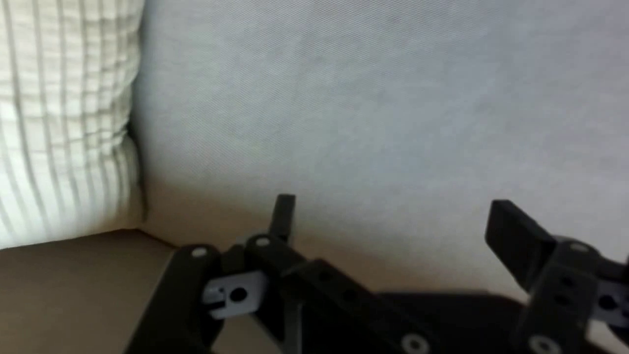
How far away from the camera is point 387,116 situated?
1.036 feet

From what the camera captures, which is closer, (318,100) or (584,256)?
(584,256)

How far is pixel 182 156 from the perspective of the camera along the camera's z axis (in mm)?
394

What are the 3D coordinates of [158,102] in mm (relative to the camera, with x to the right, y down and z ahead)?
(-164, -77, 372)

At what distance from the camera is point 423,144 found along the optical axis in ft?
1.038

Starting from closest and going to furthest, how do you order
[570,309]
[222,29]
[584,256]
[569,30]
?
[570,309], [584,256], [569,30], [222,29]

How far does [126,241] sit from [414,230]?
381 mm

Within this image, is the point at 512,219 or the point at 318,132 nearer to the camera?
the point at 512,219

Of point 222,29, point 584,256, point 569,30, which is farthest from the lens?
point 222,29

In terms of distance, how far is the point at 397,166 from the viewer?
0.333 metres

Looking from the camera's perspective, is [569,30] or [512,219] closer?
[512,219]

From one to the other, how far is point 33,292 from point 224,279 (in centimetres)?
44.9

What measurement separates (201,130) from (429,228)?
24.9 centimetres

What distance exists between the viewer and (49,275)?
44.2cm

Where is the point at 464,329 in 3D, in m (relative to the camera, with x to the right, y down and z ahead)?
(0.034, 0.035, 0.083)

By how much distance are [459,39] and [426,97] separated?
0.160ft

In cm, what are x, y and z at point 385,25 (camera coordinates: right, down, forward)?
(5.4, -11.9, 28.4)

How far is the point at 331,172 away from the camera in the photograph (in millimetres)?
356

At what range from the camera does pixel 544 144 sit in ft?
0.935

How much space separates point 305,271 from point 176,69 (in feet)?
1.038

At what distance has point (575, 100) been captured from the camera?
0.263 meters

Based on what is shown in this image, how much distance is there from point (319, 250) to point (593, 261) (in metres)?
0.308

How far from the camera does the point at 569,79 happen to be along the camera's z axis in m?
0.259
